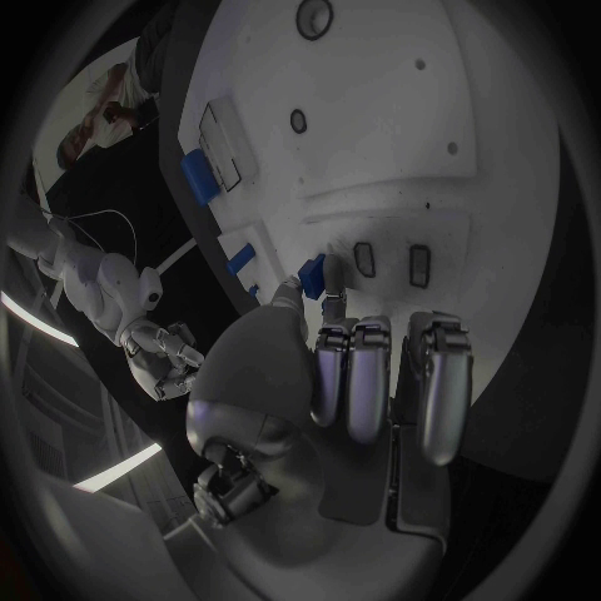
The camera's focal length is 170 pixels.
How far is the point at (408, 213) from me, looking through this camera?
Roughly 7 centimetres from the viewpoint.

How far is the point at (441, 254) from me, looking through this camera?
Roughly 7 centimetres from the viewpoint.

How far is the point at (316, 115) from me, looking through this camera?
Roughly 7 centimetres from the viewpoint.

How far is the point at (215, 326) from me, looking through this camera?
Roughly 120 centimetres from the viewpoint.

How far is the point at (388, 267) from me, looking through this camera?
Roughly 9 centimetres from the viewpoint.

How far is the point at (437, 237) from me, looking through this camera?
Roughly 6 centimetres from the viewpoint.

